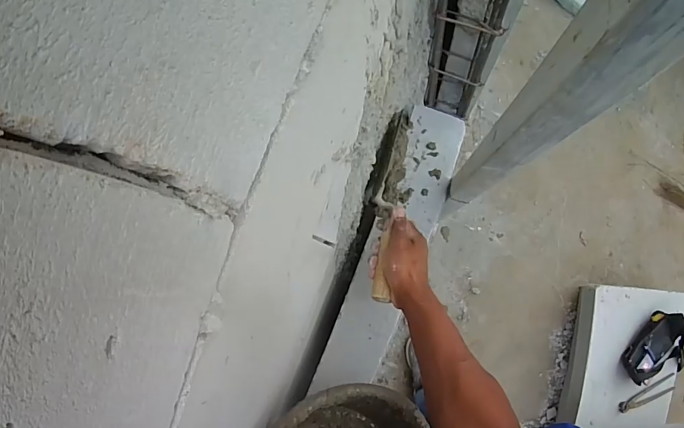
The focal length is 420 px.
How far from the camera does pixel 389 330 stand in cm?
68.1

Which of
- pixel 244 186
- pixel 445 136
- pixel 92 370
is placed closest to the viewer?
pixel 92 370

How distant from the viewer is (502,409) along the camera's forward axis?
1.285ft

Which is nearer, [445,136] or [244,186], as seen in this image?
[244,186]

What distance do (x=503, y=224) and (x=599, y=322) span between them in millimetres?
436

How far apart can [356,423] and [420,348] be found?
0.698ft

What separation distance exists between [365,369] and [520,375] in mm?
824

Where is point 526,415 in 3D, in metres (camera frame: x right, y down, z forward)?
(0.647, 0.644, 1.189)

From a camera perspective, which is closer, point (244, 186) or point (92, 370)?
point (92, 370)

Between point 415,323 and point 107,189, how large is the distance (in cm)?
45.6

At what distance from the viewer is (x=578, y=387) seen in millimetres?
1031

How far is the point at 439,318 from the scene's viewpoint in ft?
1.590

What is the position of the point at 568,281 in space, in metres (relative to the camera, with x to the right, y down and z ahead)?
(0.765, 0.192, 1.237)

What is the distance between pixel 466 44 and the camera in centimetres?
76.6

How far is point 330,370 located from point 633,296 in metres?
0.978

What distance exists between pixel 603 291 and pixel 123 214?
4.141 ft

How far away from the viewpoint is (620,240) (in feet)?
4.004

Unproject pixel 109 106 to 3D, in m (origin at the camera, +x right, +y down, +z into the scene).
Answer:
(-0.060, -0.031, 0.096)

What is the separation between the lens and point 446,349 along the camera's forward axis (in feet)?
1.501

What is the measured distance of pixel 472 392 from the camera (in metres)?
0.403

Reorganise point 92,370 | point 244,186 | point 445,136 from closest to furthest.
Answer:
point 92,370 → point 244,186 → point 445,136

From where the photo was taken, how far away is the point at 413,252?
0.554 m
